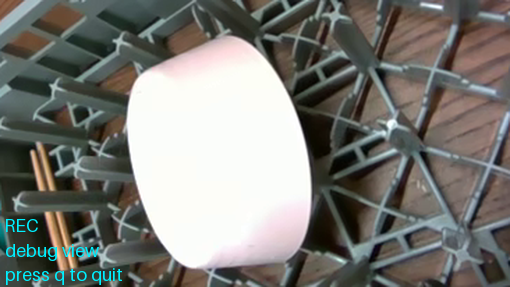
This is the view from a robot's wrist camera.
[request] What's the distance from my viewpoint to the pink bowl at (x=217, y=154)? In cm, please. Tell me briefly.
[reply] 20.4 centimetres or so.
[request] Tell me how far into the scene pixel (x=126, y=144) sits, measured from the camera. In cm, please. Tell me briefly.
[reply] I'd estimate 32.7 centimetres.
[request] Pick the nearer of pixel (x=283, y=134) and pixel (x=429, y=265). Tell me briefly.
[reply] Pixel (x=283, y=134), it seems.
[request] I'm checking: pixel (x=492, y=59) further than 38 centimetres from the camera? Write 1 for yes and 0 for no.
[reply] 0
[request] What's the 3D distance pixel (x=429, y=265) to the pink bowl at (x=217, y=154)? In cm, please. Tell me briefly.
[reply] Estimated: 13.0 centimetres.
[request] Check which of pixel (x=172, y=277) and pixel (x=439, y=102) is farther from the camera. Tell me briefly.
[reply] Pixel (x=172, y=277) is more distant.
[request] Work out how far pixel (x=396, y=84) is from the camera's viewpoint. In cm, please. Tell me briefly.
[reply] Its depth is about 26.7 centimetres.
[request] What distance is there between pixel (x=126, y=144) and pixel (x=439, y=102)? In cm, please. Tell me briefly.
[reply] Close to 20.7 centimetres.
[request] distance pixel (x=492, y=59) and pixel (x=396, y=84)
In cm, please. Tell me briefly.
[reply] Looks like 4.8 centimetres.
